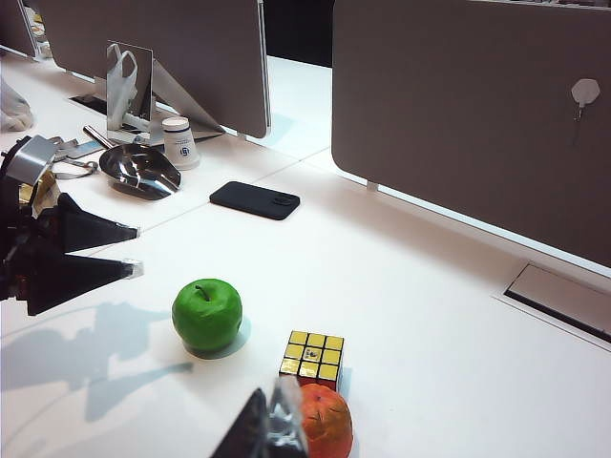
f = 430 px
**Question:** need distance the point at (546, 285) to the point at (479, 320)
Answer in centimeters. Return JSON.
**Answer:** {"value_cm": 13.1}

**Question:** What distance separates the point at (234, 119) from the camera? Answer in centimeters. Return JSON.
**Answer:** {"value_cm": 106.0}

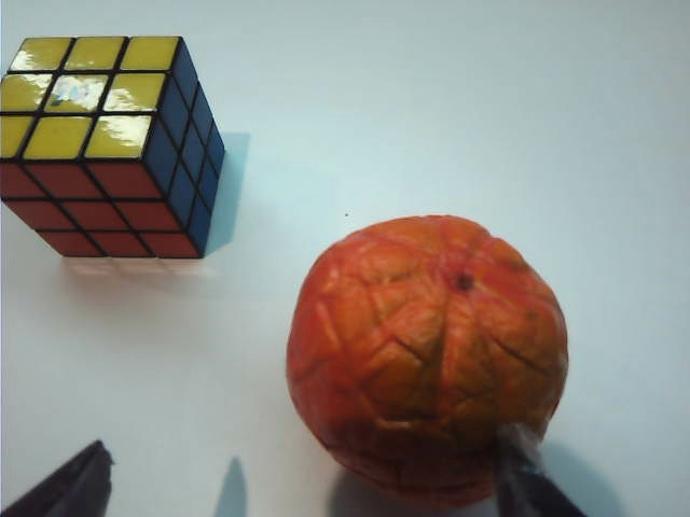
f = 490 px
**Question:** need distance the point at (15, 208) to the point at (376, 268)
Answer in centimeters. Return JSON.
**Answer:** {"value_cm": 13.6}

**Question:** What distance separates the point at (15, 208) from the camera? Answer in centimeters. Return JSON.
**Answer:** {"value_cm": 16.7}

